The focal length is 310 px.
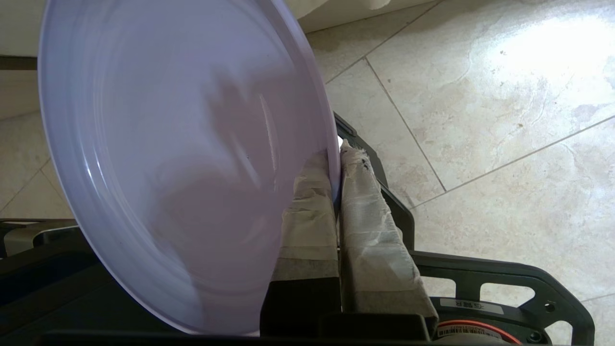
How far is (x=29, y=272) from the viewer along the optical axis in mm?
280

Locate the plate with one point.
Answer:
(168,158)

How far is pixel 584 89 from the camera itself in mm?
526

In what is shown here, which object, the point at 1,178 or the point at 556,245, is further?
the point at 1,178

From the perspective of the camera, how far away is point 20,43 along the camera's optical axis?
0.305 metres

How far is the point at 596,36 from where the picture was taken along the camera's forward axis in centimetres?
50.2

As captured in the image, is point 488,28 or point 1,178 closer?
point 488,28

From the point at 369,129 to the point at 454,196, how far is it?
228 mm

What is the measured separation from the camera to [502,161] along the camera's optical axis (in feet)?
1.966

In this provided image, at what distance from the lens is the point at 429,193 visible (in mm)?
662

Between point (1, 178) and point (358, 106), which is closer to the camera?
point (358, 106)

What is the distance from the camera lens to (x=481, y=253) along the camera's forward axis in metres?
0.661

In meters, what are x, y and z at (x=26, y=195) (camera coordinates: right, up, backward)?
(-1.007, -0.074, -1.088)

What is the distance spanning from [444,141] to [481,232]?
21.3 centimetres

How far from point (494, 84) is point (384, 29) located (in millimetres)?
230

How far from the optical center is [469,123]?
59.9 cm

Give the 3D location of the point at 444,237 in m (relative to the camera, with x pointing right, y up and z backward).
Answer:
(0.297, -0.139, -0.679)

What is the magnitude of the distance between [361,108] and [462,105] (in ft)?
0.643
